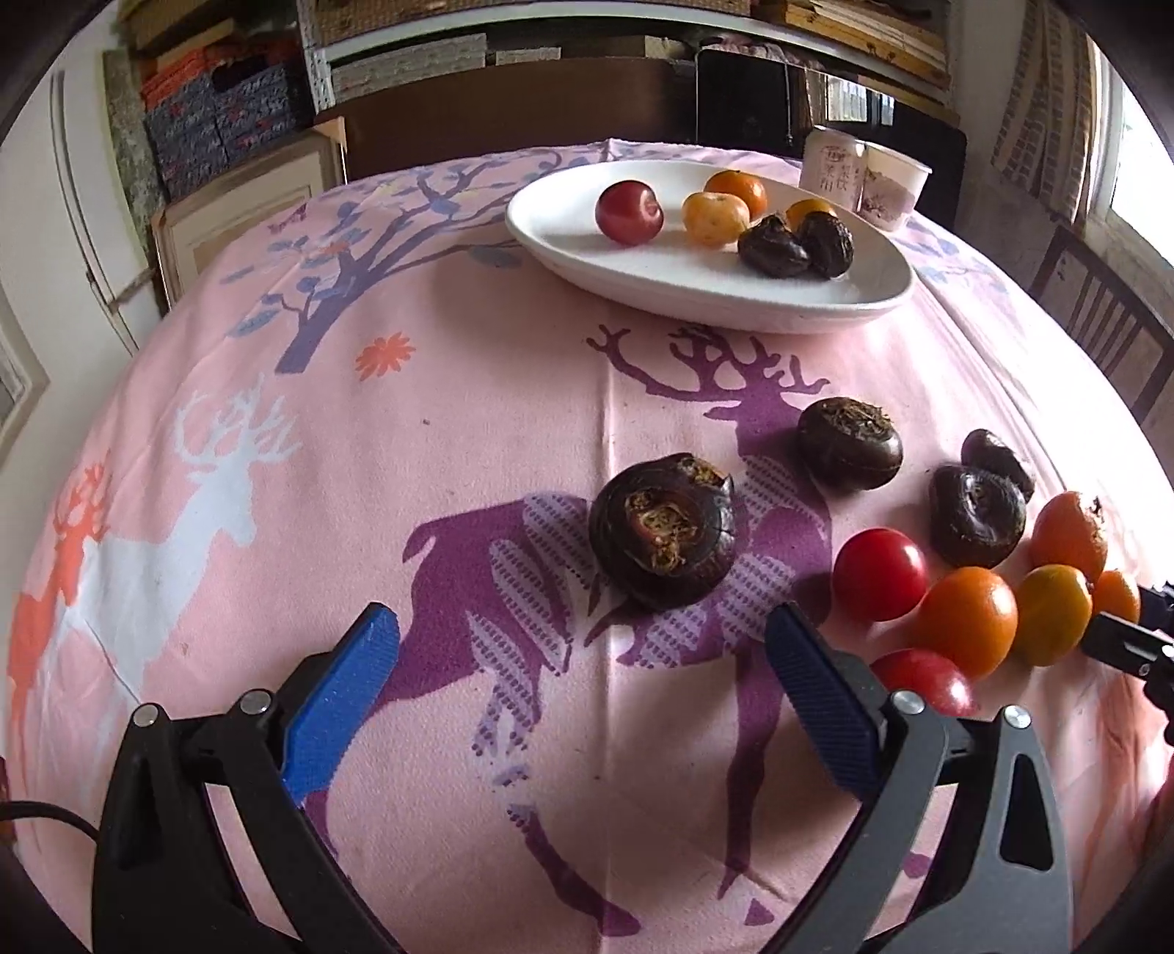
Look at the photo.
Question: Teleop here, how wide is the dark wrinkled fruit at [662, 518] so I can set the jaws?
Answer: I'd put it at 40 mm.

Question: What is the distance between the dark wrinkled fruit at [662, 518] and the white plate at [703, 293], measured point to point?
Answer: Roughly 96 mm.

